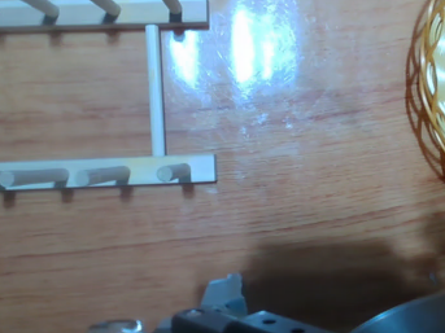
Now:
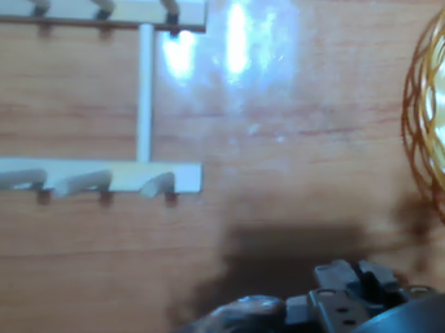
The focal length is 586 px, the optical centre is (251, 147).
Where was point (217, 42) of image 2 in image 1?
[220, 37]
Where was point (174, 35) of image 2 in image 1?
[179, 34]
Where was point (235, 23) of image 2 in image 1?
[237, 18]
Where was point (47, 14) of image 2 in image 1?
[56, 23]
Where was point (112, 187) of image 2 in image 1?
[130, 181]
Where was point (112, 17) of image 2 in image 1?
[118, 20]
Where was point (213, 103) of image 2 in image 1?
[221, 96]
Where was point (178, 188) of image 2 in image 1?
[194, 179]
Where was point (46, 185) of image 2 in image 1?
[68, 184]
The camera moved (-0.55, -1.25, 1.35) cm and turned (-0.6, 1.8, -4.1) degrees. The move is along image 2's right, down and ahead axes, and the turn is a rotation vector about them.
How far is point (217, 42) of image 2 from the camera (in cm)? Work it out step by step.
Match in image 1: (220, 37)
Lens distortion: small
With the camera's turn undone = (220, 37) rotated by (0.6, -1.8, 4.1) degrees = (210, 28)
Shift in y = 28 - 42 = -14 px
Pixels from centre = 28 - 147 = -119 px
Depth = (focal length * move down - pixels from centre * move ahead) / shift = (586 * (-1.25) - (-119) * 1.35) / (-14) = (-732.5 - (-160.65)) / (-14) = -571.85 / (-14) = 40.8 cm
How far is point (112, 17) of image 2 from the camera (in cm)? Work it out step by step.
Match in image 1: (118, 20)
Lens distortion: small
With the camera's turn undone = (118, 20) rotated by (0.6, -1.8, 4.1) degrees = (108, 3)
Shift in y = 3 - 17 = -14 px
Pixels from centre = 3 - 147 = -144 px
Depth = (focal length * move down - pixels from centre * move ahead) / shift = (586 * (-1.25) - (-144) * 1.35) / (-14) = (-732.5 - (-194.4)) / (-14) = -538.1 / (-14) = 38.4 cm
